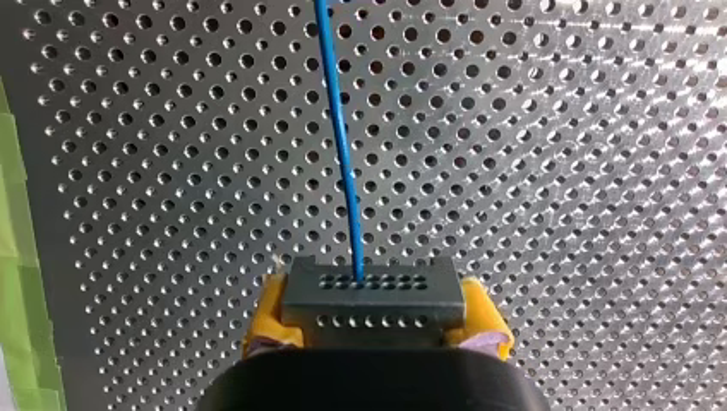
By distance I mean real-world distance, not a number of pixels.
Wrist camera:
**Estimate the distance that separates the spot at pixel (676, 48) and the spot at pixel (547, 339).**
9.0 inches

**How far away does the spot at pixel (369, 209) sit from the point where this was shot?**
14.6 inches

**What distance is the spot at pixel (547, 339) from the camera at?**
16.4 inches

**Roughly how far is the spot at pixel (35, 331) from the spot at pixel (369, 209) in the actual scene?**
11.1 inches

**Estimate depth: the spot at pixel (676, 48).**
12.6 inches

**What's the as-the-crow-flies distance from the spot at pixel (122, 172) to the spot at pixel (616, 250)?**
14.0 inches

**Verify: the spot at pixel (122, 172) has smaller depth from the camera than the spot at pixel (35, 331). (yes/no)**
Yes

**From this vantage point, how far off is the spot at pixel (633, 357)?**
16.7 inches

